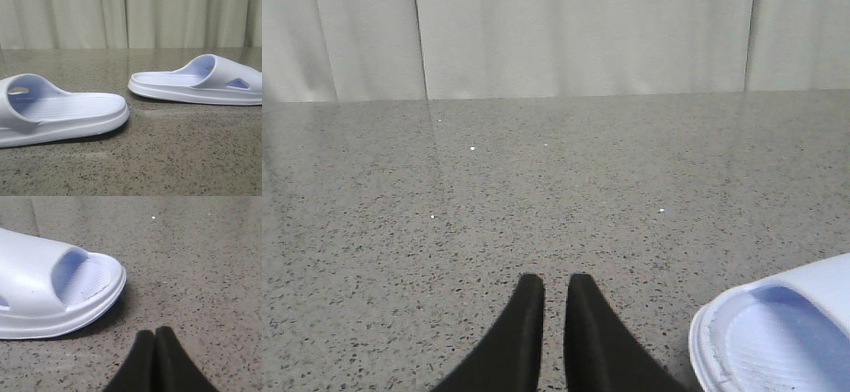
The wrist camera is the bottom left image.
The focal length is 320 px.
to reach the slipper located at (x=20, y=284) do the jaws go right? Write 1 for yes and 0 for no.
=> 0
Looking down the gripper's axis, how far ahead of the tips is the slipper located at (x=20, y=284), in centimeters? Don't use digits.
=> Ten centimetres.
